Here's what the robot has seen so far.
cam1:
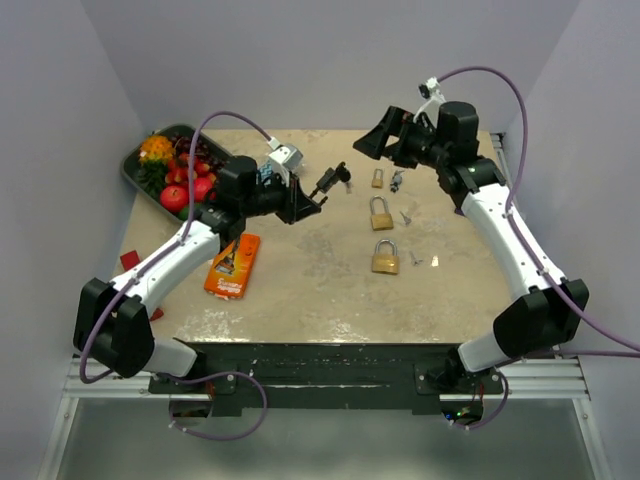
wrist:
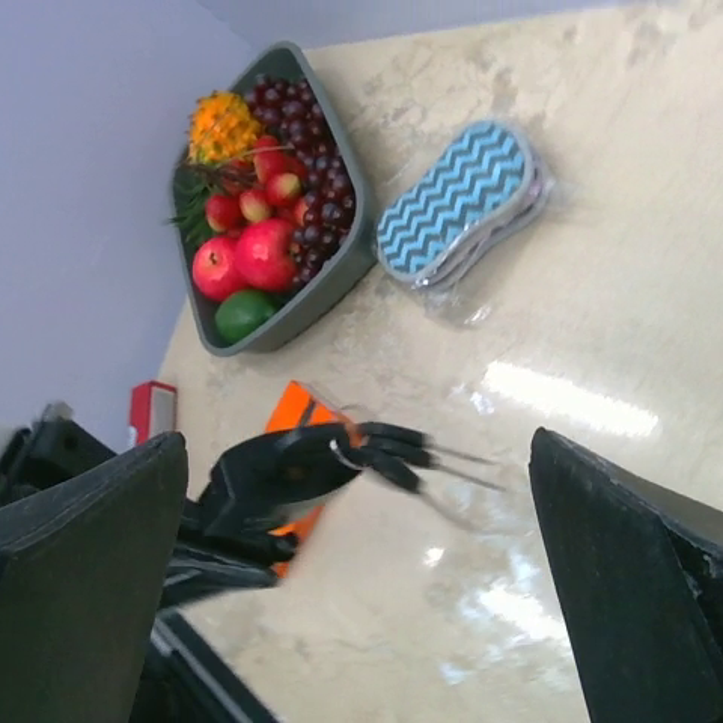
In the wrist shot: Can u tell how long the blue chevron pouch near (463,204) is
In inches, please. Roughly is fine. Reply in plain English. Along its longest axis, the blue chevron pouch near (463,204) measures 6 in.
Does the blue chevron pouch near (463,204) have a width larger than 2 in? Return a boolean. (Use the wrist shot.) true
